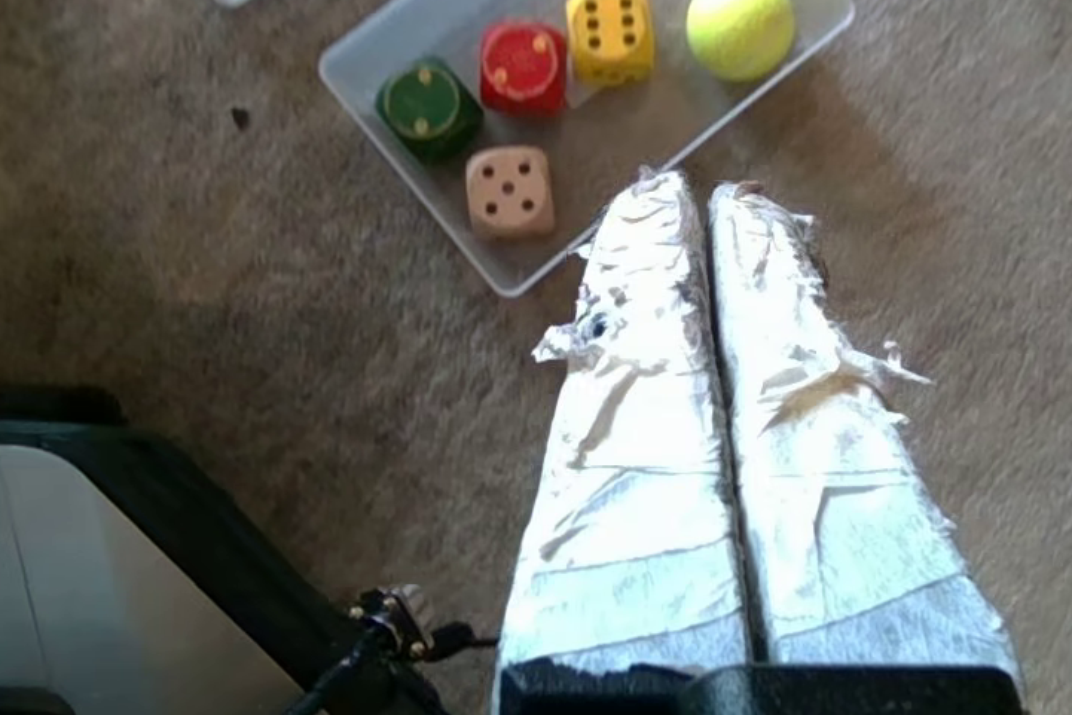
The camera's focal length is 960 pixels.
Prompt: If you average the pixel positions of the yellow die at (610,31) and the green die at (425,109), is the result to the right or left of the yellow die at (610,31)?
Response: left

Prompt: Pushing the yellow die at (610,31) in a straight line until it touches the green die at (425,109): which way does the yellow die at (610,31) travel in the camera's view, left or right?
Response: left

